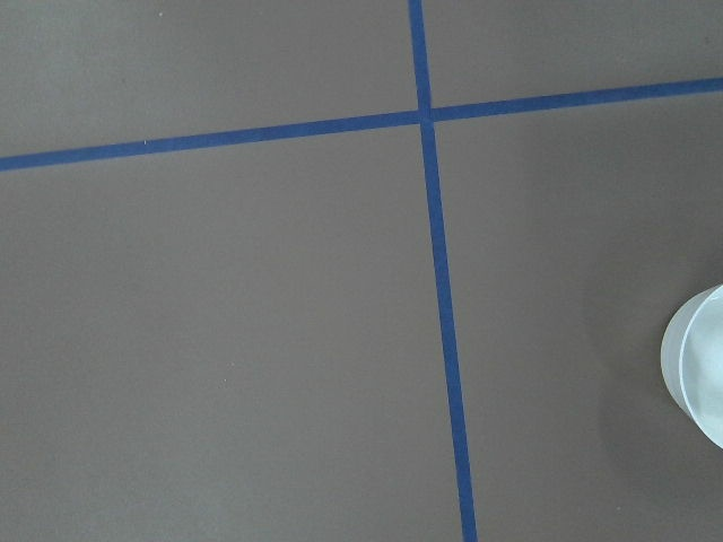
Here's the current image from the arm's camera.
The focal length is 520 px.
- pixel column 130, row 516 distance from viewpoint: 39.1 cm
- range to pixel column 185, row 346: 39.4 cm
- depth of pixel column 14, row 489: 39.6 cm
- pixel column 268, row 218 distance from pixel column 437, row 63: 17.2 cm
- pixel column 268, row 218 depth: 39.5 cm
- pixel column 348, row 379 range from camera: 38.8 cm
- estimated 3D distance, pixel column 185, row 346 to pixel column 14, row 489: 17.2 cm
